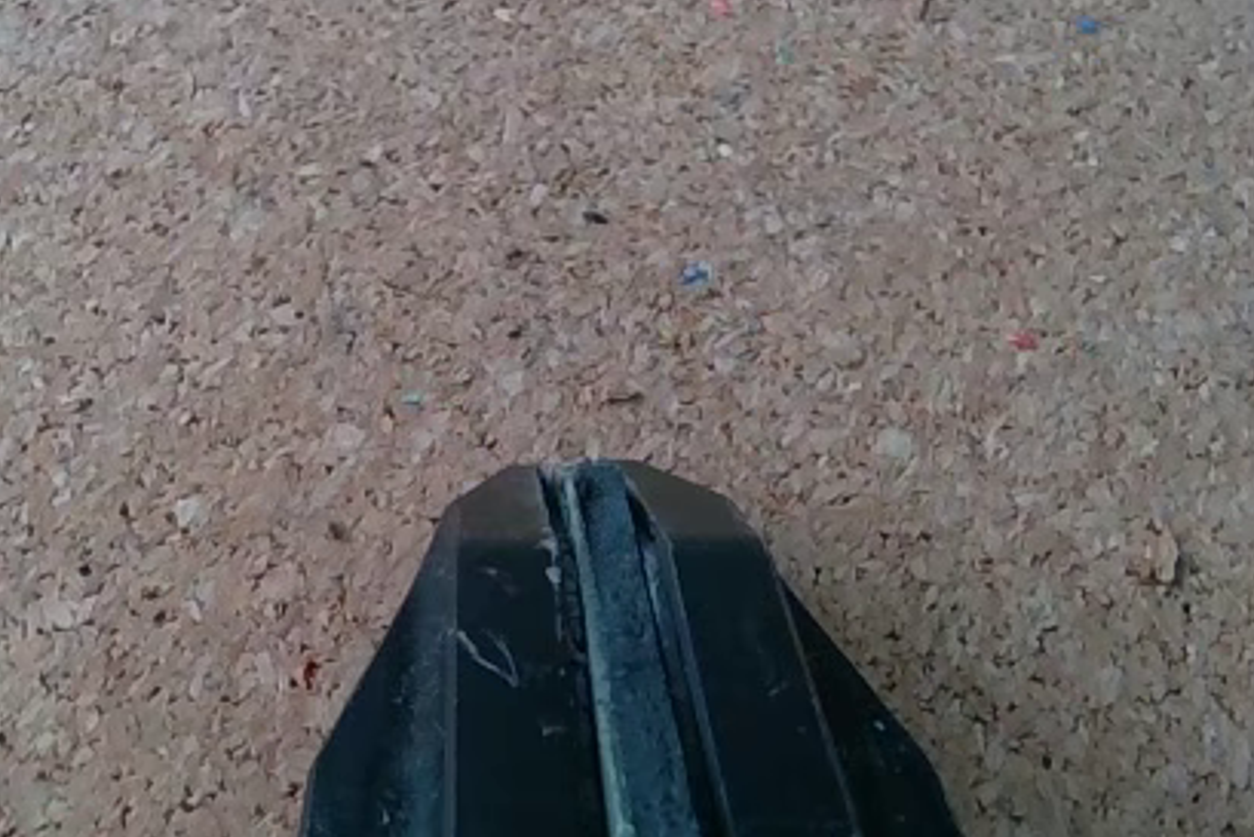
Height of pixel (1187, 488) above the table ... 0.0 cm
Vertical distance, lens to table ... 10.0 cm
